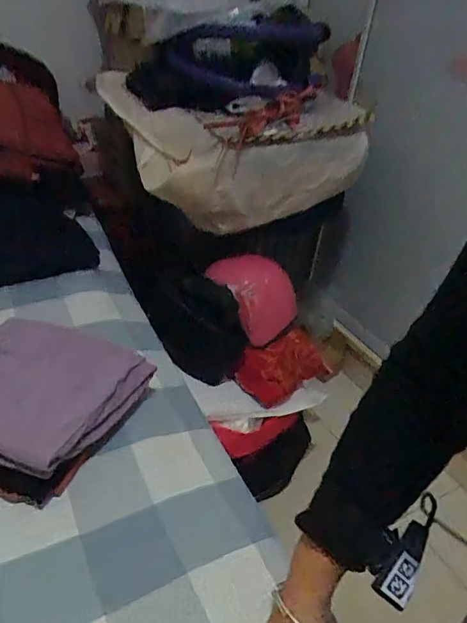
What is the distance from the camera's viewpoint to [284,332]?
3.701 ft

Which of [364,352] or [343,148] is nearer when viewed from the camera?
[343,148]

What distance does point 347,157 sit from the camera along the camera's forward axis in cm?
109.6

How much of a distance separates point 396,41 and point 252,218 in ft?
2.268

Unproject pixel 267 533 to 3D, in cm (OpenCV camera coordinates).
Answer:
(4.5, 29.8, 63.0)

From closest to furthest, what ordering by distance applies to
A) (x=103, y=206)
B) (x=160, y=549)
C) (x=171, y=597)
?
1. (x=171, y=597)
2. (x=160, y=549)
3. (x=103, y=206)

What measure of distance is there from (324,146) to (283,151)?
0.122 meters

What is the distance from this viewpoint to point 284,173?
105.3cm

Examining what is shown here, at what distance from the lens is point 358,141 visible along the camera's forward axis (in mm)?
1086

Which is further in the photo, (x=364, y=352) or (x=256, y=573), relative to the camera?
(x=364, y=352)

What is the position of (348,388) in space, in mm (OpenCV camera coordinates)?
(371, 248, 1511)

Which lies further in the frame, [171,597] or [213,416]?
[213,416]

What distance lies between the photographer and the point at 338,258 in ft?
4.643

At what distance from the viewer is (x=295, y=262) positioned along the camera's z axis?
130.0 centimetres

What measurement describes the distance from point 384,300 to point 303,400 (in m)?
0.615

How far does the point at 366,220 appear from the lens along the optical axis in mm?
1409

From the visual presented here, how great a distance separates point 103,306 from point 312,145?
59.9 centimetres

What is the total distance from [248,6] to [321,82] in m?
0.258

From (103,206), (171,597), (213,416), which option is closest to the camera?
(171,597)

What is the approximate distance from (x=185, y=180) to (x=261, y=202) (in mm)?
210

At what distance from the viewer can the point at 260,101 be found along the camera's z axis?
42.72 inches

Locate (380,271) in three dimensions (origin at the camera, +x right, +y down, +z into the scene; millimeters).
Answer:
(475, -129, 1522)

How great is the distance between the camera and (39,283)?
96.9 cm
